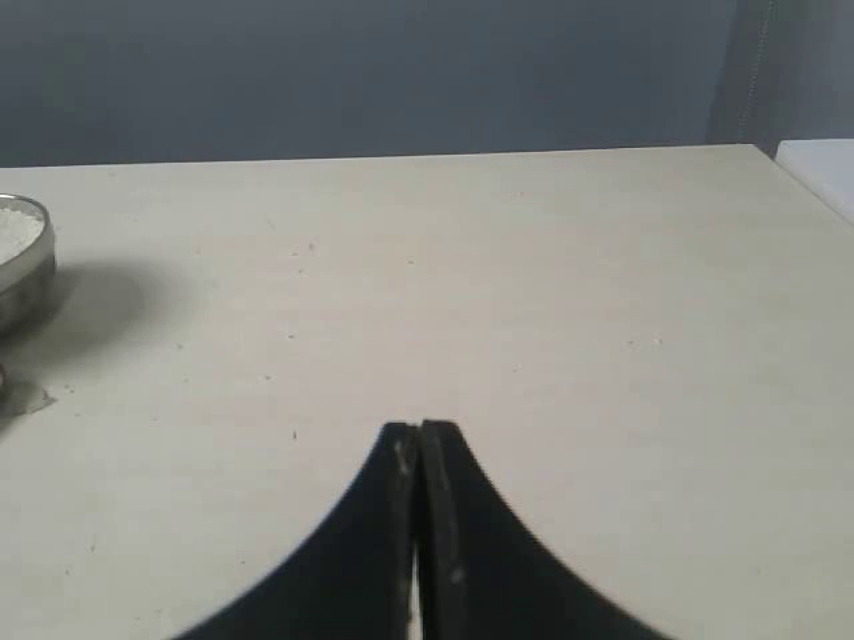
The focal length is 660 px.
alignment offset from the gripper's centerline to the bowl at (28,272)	24 centimeters left; 6 centimeters down
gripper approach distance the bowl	29 centimeters
